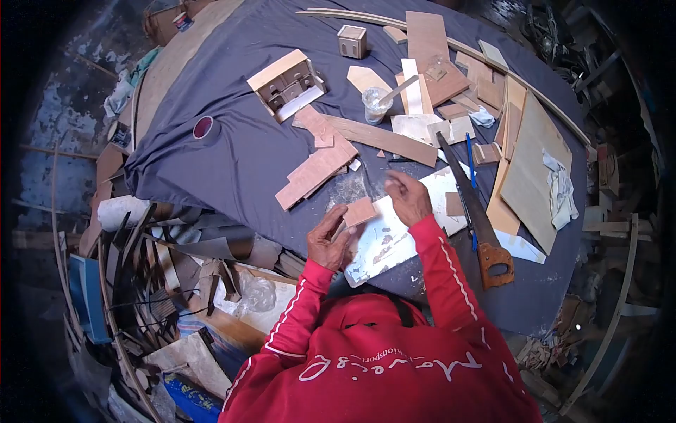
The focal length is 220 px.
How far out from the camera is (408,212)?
0.36 metres

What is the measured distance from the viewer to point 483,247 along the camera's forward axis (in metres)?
0.46

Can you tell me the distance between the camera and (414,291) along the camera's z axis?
0.50 m

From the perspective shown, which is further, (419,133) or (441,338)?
(419,133)

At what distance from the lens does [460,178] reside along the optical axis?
470 mm

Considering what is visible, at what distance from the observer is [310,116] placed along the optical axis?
517 mm

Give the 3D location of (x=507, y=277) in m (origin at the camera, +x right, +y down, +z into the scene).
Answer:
(0.450, 0.162, 0.453)

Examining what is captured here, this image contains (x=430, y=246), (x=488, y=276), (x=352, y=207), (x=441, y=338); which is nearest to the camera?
(x=441, y=338)

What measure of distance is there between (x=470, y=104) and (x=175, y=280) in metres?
1.51

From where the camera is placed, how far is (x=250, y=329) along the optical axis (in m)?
0.96

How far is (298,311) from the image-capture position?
37.5cm

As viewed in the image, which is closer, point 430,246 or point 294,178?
point 430,246

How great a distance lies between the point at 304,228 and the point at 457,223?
378mm

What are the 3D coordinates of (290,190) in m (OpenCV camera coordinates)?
(-0.125, -0.066, 0.500)

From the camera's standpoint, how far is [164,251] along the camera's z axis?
91.1 centimetres

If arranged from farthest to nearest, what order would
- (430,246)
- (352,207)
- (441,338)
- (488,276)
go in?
1. (488,276)
2. (352,207)
3. (430,246)
4. (441,338)

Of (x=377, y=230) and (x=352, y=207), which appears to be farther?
(x=377, y=230)

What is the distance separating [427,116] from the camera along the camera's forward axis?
50.0 centimetres

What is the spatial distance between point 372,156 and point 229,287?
937 mm

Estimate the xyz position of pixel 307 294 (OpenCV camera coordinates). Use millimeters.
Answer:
(-67, 142, 386)

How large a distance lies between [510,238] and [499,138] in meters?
0.28

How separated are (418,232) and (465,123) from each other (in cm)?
37.6

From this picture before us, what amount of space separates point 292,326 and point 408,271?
0.30m
